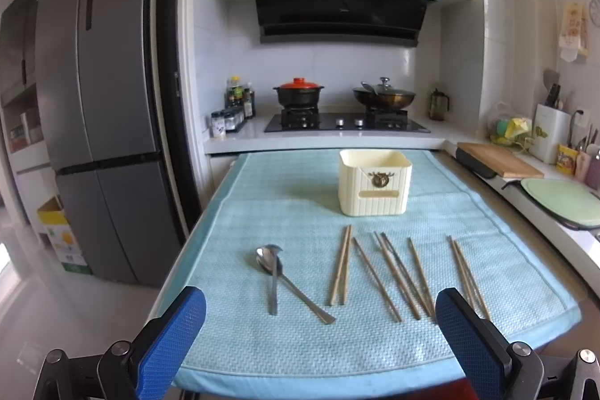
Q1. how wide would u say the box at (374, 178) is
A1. It measures about 17 centimetres.

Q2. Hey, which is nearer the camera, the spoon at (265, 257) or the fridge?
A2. The spoon is in front.

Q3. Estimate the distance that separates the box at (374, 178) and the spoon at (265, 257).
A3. They're about 29 centimetres apart.

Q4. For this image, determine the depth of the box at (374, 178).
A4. 60 centimetres.

